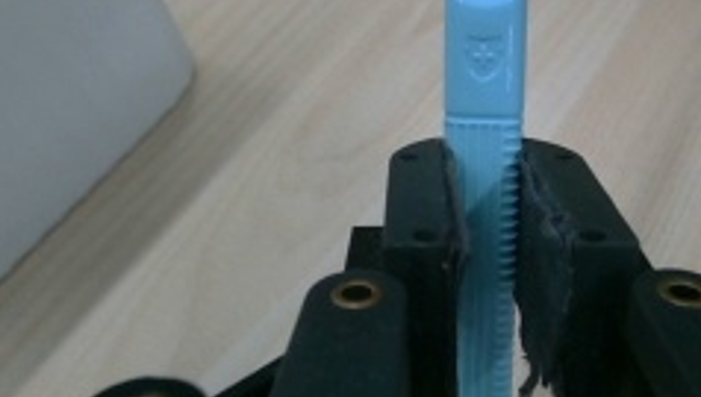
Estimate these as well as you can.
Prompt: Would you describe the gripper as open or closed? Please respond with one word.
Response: Closed

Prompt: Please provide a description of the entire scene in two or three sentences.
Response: A black gripper holds a light blue, ribbed plastic object upright in the frame between its two jaws. Beneath it is a pale surface with a wood-grain pattern. Part of a plain grey object with a rounded corner is visible at the upper left.

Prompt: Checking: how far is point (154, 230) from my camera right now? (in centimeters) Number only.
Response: 22.7

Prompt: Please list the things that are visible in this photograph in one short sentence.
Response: The photograph shows a black gripper, a light blue ribbed object, a grey object and a pale wood-grain surface.

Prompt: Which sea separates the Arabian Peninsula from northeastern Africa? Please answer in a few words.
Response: The Red Sea

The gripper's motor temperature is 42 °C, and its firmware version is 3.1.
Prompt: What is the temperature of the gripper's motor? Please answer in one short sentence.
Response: The temperature of the gripper's motor is 42 °C.

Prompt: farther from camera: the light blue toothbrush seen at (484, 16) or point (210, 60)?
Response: point (210, 60)

